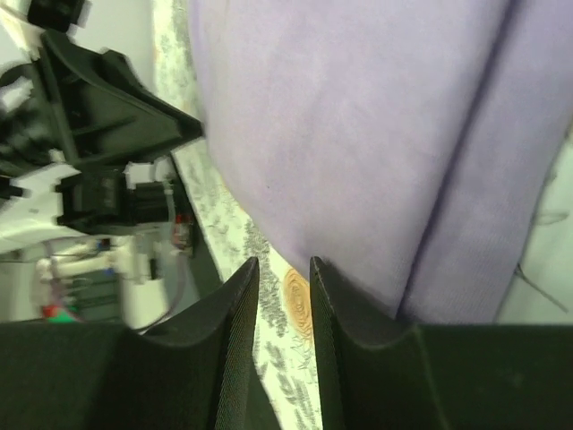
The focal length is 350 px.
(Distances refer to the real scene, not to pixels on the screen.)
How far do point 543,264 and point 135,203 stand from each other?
478 millimetres

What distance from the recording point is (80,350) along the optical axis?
3.2 cm

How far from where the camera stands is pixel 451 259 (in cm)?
9.2

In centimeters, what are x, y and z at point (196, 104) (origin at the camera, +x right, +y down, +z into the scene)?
(-9.5, -12.1, 37.0)

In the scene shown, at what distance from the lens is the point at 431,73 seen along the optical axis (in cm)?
8.0

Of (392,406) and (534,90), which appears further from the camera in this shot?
(534,90)

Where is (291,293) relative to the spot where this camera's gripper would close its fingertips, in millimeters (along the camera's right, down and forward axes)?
(4, 24, 56)

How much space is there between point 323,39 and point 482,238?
7.4 cm

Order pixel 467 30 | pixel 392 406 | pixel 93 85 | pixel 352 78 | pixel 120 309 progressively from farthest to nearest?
1. pixel 120 309
2. pixel 93 85
3. pixel 352 78
4. pixel 467 30
5. pixel 392 406

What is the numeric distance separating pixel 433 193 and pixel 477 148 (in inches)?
0.56

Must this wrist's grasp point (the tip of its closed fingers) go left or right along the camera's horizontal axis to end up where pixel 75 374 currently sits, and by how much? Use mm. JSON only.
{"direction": "left", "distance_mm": 18}

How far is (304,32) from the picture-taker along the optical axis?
0.116 m

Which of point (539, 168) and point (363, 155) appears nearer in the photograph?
point (539, 168)

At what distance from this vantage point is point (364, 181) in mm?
106

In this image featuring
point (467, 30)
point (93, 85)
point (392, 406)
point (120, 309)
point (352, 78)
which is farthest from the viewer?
point (120, 309)

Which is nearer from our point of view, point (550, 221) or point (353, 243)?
point (550, 221)

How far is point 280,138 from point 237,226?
0.153 m

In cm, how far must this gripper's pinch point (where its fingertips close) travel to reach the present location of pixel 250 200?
5.0

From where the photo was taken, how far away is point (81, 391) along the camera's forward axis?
0.099 feet

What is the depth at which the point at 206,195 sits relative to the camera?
37.3 cm

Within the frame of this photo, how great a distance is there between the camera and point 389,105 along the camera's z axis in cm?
9.1

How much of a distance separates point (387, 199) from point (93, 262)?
1.508 m

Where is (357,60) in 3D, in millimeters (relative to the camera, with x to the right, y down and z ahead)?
(20, -44, 98)

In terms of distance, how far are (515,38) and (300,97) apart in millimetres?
67

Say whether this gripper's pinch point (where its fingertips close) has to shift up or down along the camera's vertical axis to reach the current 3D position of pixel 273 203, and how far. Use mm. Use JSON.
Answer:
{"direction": "up", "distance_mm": 26}

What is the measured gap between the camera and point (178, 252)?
0.586 meters

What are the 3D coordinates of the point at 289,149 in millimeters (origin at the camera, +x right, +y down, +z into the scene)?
(1, -27, 139)
